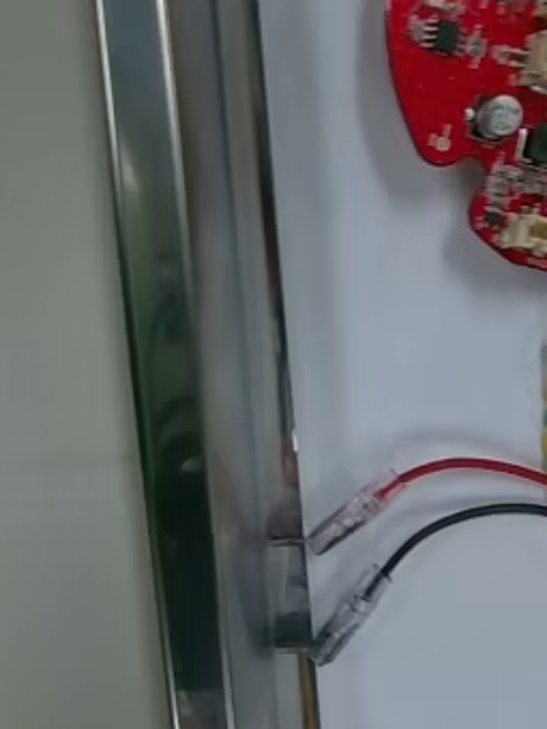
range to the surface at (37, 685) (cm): 17.2
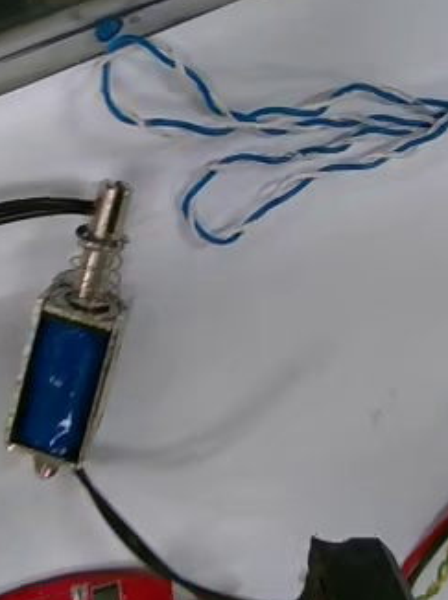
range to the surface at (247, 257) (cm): 14.5
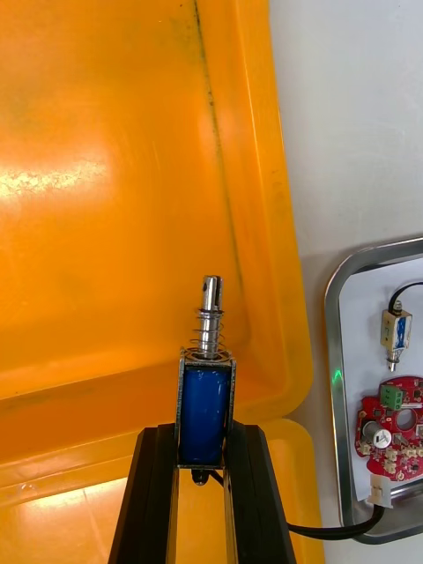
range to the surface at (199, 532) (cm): 29.9
